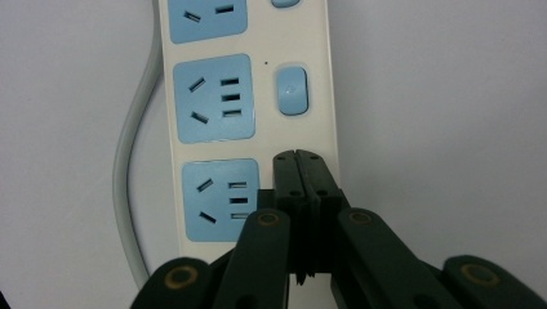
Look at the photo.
Operator: If I'm looking through this camera, how far away is the surface at (405, 129)? Answer in a sentence.
Robot: Along the camera's viewing axis, the surface at (405, 129) is 5.0 inches out.
Operator: How much more depth does the surface at (133, 111) have than the surface at (328, 134)? Answer in a sentence.
Robot: From the viewpoint, the surface at (133, 111) is farther than the surface at (328, 134) by approximately 1.8 inches.
Operator: Say the depth of the surface at (463, 85). Answer in a sentence.
Robot: From where the picture was taken, the surface at (463, 85) is about 4.8 inches away.
Operator: Who's farther from the camera here, the surface at (497, 98) or the surface at (62, 240)? Answer in a sentence.
Robot: Between the surface at (497, 98) and the surface at (62, 240), the more distant from the lens is the surface at (62, 240).
